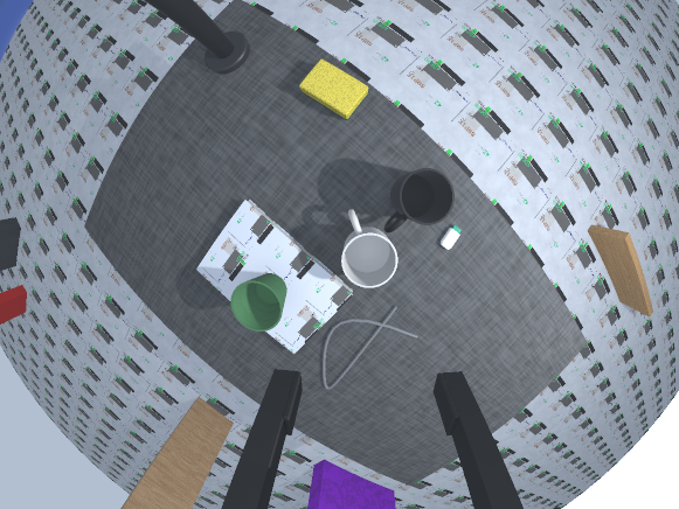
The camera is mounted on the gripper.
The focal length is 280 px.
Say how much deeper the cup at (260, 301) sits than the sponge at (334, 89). Looks like 8.1 centimeters.
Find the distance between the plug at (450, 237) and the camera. I'd say 45.5 centimeters.
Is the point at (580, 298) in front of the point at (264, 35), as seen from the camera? nope
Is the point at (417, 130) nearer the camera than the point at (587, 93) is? yep
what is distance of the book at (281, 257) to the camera Around 46.5 centimeters.
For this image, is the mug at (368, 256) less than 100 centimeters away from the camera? yep
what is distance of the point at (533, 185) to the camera The depth is 102.0 centimeters.
